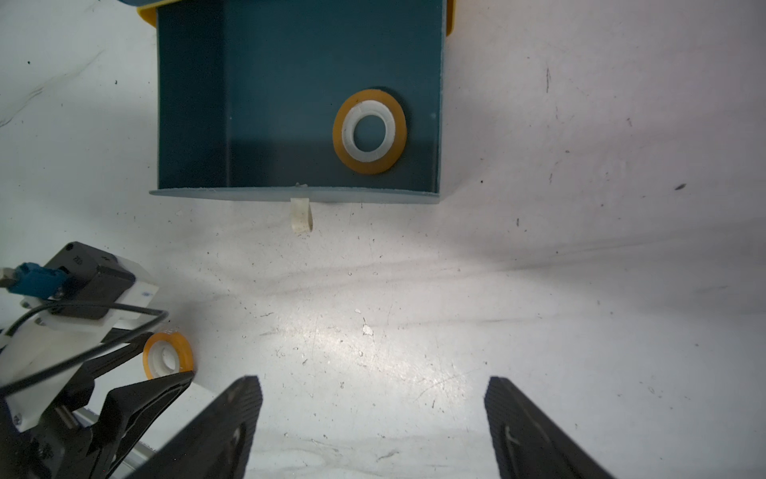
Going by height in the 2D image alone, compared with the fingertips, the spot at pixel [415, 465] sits lower.
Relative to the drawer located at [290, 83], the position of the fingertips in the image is lower.
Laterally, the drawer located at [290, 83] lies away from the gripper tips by 7.0 cm to the left.
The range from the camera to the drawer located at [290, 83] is 21.7 cm.
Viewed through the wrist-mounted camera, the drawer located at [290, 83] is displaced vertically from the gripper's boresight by 9.6 cm up.
